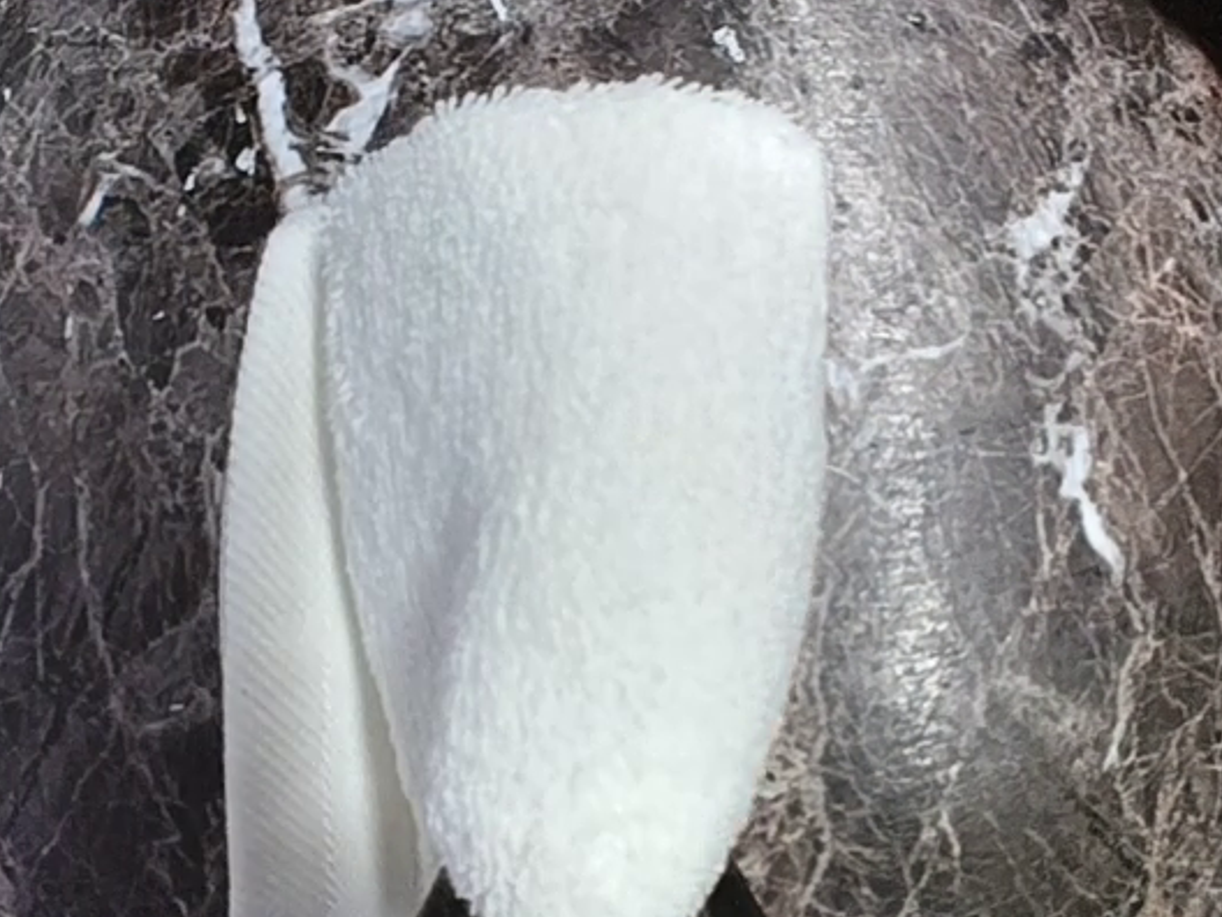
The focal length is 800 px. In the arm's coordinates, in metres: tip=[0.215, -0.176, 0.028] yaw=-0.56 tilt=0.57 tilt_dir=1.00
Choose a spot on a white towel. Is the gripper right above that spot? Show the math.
White towel: pixel (531, 450)
Where the gripper would land: (589, 852)
Gap right in the picture ≈ -0.005 m
Gap up in the picture ≈ 0.050 m
Picture right, in the arm's axes = (cos(yaw), sin(yaw)) = (cos(-0.56), sin(-0.56)) = (0.847, -0.531)
Picture up, in the arm's axes = (-sin(yaw), cos(yaw)) = (0.531, 0.847)
Move = gap right * picture right + gap up * picture up = -0.005 * (0.847, -0.531) + 0.050 * (0.531, 0.847) = (0.022, 0.045) m
Goal = tip + move = (0.215, -0.176) + (0.022, 0.045) = (0.237, -0.131) m
Distance to move = sqrt(0.022^2 + 0.045^2) = 0.050 m
Lined up (within 0.02 m)? 0.050 >= 0.02, so no
